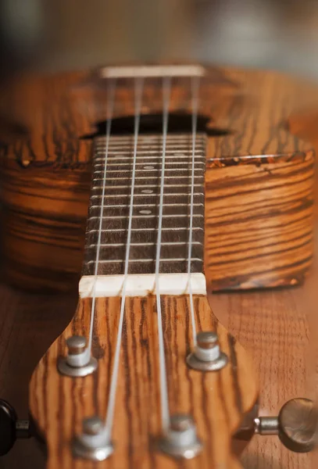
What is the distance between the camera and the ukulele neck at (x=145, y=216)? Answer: 38.7cm
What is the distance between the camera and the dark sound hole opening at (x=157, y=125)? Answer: 48.5cm
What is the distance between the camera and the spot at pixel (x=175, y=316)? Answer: 33.0cm
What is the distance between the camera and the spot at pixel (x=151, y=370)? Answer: 30.4cm
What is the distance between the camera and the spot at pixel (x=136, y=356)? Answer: 31.0cm
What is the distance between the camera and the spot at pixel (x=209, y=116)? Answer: 49.9cm
